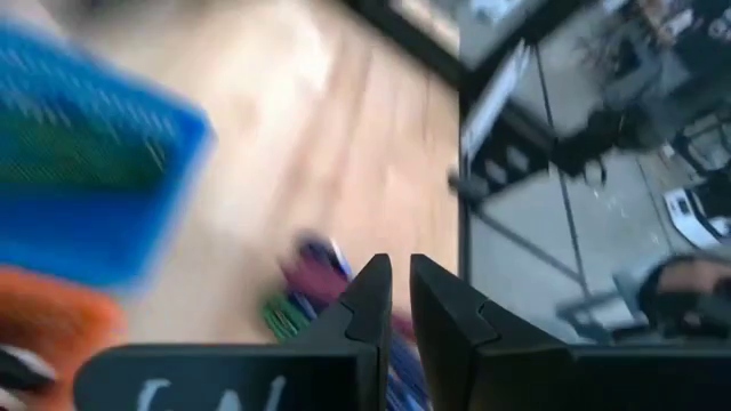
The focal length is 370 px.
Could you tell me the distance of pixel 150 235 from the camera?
0.596ft

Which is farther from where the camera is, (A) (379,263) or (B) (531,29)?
(B) (531,29)

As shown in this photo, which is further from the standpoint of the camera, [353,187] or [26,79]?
[353,187]

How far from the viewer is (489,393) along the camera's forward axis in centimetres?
5.5

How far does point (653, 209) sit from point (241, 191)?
4.41 metres

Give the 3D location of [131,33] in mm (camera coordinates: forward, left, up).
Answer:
(293, 190, 141)

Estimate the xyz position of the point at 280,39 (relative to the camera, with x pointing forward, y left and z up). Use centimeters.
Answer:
(39.2, 9.4, 18.1)

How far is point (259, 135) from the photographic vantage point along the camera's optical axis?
321mm

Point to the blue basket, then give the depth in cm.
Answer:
[93, 195], 22.3 cm

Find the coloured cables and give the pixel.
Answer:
(304, 284)

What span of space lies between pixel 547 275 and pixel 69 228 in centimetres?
223.3

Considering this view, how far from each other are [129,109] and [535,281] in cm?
208.9

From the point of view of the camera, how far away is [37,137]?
0.22m

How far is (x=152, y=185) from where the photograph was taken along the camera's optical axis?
23.9 cm

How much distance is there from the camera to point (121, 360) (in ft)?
0.12

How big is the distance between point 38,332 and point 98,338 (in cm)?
3.3

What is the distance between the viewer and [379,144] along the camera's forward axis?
40.9 centimetres

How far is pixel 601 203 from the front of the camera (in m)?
2.94

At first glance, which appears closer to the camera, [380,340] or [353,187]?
[380,340]
